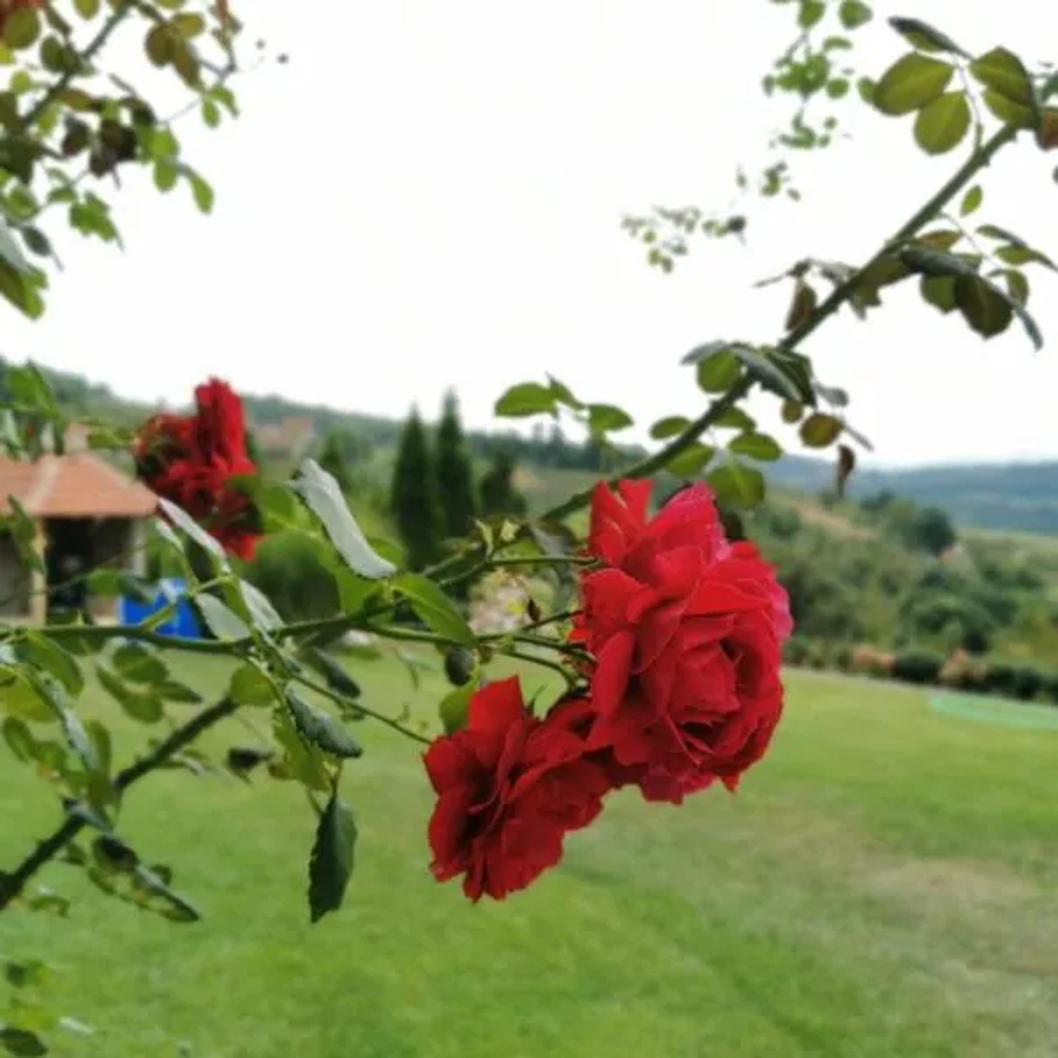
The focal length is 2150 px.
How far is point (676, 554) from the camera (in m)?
0.68
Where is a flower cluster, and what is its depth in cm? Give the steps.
Location: (633, 697)
Endpoints: (454, 877), (753, 549)
Size in the image = √((753 − 454)² + (877 − 549)²) = 444 px
Real size ≈ 14.1 cm
Depth = focal length × real size / size in the image = 2150 × 14.1 / 444 = 68.3 cm
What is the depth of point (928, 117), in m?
0.84
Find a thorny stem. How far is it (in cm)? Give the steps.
Location: (803, 327)
Endpoints: (542, 517), (1014, 133)
Size in the image = √((1014 − 542)² + (517 − 133)²) = 608 px
Real size ≈ 24.7 cm
Depth = focal length × real size / size in the image = 2150 × 24.7 / 608 = 87.3 cm
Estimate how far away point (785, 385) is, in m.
0.81
